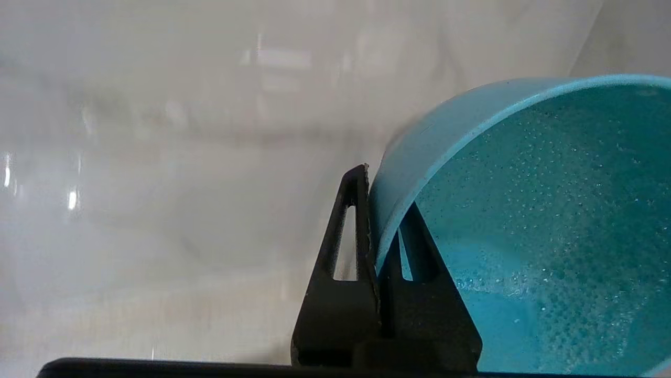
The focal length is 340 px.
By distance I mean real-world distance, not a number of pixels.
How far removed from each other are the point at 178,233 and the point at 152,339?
0.138 meters

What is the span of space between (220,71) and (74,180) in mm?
204

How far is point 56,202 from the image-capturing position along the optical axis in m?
0.381

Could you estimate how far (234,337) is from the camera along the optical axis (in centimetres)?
45.8

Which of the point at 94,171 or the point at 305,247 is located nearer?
the point at 94,171

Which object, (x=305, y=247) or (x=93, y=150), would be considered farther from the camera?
(x=305, y=247)

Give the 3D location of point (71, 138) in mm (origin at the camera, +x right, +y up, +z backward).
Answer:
(-284, 58, -362)

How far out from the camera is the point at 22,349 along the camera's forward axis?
0.402 m

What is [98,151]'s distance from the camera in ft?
1.239

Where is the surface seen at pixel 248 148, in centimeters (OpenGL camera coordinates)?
(-11.5, 5.9, -44.7)

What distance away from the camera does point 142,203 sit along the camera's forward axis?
42.0 cm

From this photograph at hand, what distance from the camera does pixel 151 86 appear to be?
37.4 cm

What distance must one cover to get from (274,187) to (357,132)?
0.465 ft

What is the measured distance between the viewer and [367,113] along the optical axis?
46.7cm

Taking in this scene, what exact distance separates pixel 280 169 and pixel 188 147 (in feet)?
0.404

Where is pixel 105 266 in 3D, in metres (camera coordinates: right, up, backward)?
(-0.295, -0.093, -0.432)

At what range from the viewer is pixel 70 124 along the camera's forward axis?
14.07 inches

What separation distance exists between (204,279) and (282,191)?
0.568 feet

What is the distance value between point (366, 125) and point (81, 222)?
1.235 feet

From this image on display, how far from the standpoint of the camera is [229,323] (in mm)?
473
